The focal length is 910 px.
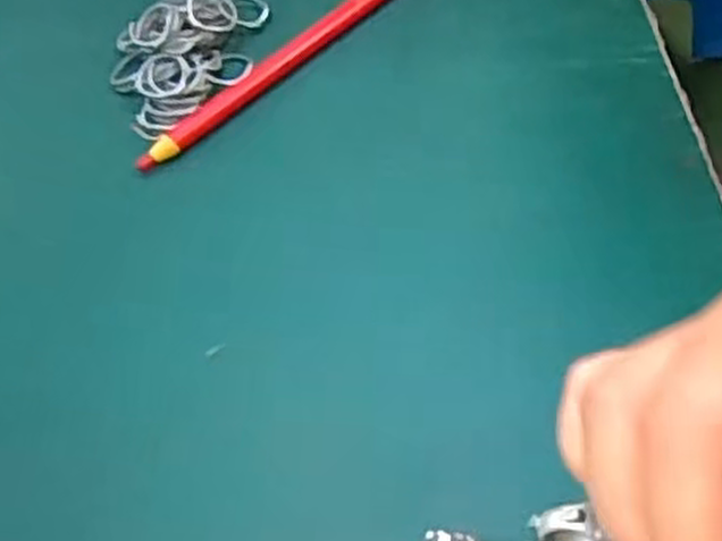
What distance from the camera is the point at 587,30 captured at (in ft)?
1.20

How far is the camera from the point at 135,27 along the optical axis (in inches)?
15.08

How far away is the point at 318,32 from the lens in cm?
38.0

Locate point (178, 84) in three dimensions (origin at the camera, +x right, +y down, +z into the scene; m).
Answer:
(-0.070, -0.075, 0.371)

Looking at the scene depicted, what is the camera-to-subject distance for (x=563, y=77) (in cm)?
35.7

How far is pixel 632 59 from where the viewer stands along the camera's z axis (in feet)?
1.15

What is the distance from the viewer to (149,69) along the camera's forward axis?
0.38 meters

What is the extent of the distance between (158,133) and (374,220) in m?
0.09

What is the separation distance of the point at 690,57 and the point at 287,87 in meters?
1.08

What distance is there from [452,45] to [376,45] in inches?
1.25

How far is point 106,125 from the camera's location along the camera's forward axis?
37.9cm

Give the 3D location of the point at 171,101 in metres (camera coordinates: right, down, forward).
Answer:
(-0.073, -0.068, 0.371)

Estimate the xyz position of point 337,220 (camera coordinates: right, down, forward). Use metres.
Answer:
(-0.008, -0.019, 0.342)

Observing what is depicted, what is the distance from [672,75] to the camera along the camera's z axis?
1.127 feet

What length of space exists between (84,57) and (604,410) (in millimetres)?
301

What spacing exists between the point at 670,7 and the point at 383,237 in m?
1.04

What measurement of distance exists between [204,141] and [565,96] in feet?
0.47

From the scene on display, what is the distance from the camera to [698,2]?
1.20 metres
